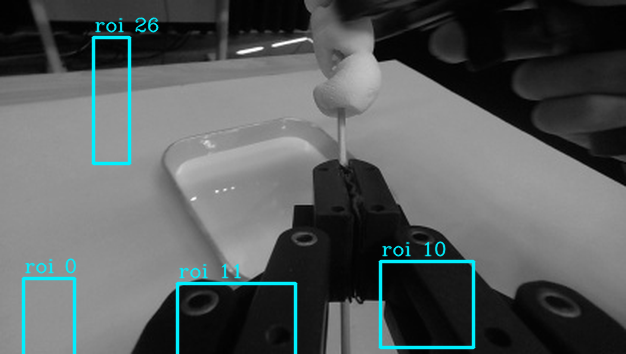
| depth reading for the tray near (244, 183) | 26 centimeters |
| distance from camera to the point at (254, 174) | 27 centimeters |
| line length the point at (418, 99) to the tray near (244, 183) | 32 centimeters |
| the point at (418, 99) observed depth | 47 centimeters |
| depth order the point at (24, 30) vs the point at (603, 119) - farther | The point at (24, 30) |
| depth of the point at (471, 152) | 39 centimeters |
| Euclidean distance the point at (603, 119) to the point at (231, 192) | 22 centimeters |
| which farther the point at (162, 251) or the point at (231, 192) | The point at (231, 192) |
